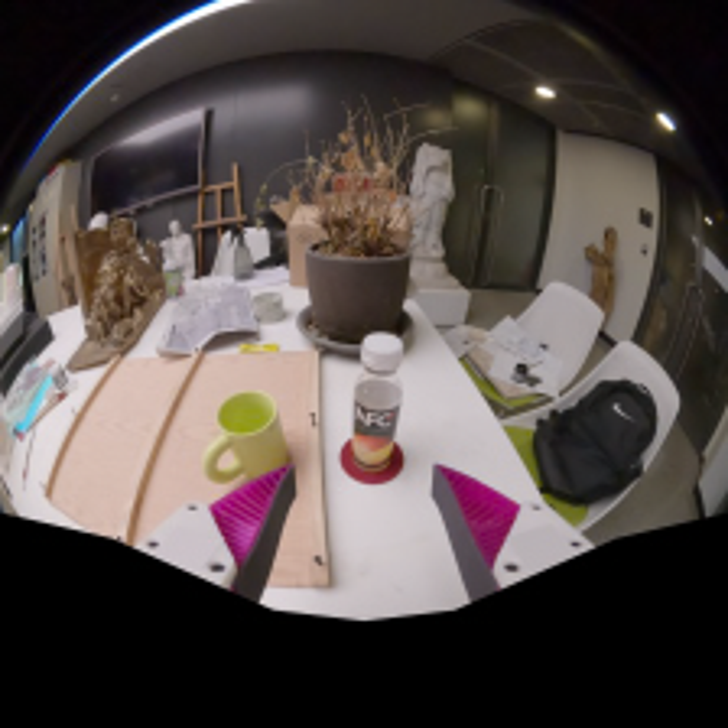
the red coaster at (394, 466) distance to camera - 14.6 in
closest between the large potted dry plant at (359, 277) and the green cup at (242, 414) - the green cup
the bottle at (378, 391) grasp width - 1.7 in
3D distance between the red coaster at (394, 466) and the large potted dry plant at (359, 277) - 13.0 in
